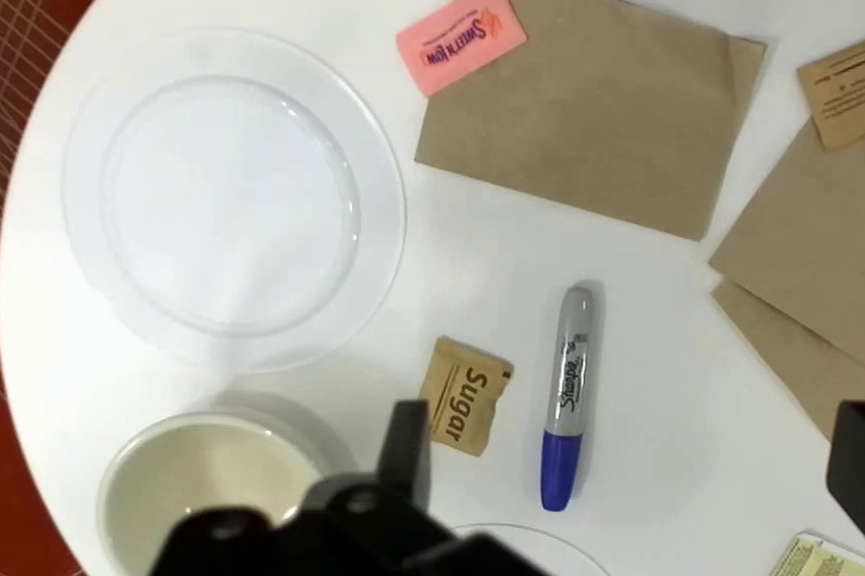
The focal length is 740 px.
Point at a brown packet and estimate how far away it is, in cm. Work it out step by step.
Position in the image: (466, 378)
Edge pixels: (443, 443), (476, 350)
Size in the image = √((476 - 443)² + (443 - 350)²) = 99 px
Actual size ≈ 6.0 cm
Distance = focal length × actual size / size in the image = 740 × 6.0 / 99 = 44.8 cm
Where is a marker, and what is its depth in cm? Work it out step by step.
Position in the image: (566, 419)
Edge pixels: (553, 510), (583, 287)
Size in the image = √((583 - 553)² + (510 - 287)²) = 225 px
Actual size ≈ 13.2 cm
Distance = focal length × actual size / size in the image = 740 × 13.2 / 225 = 43.4 cm
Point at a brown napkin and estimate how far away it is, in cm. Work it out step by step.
Position in the image: (592, 122)
Edge pixels: (479, 69), (733, 141)
Size in the image = √((733 - 479)² + (141 - 69)²) = 264 px
Actual size ≈ 13.7 cm
Distance = focal length × actual size / size in the image = 740 × 13.7 / 264 = 38.4 cm
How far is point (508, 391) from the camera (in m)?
0.438
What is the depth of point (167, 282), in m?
0.419
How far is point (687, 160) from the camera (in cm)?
39.3
